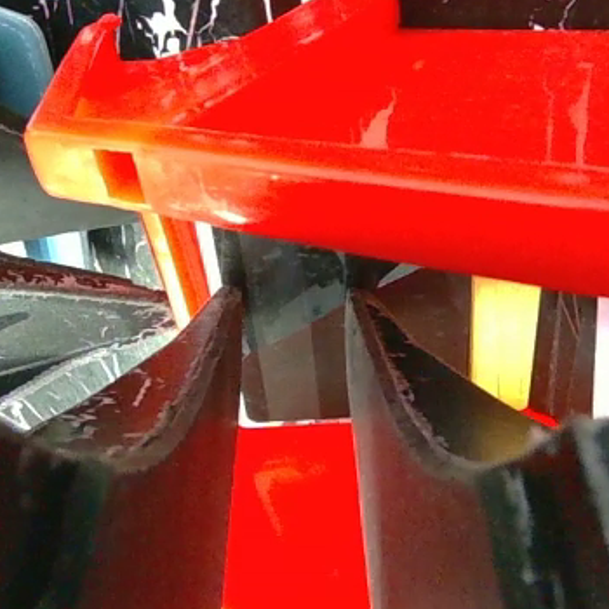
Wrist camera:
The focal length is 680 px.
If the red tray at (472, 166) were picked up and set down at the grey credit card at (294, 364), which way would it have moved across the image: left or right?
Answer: Left
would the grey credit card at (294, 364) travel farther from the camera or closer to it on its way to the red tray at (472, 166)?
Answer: Closer
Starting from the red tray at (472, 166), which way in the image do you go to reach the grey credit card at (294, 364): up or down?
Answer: Down
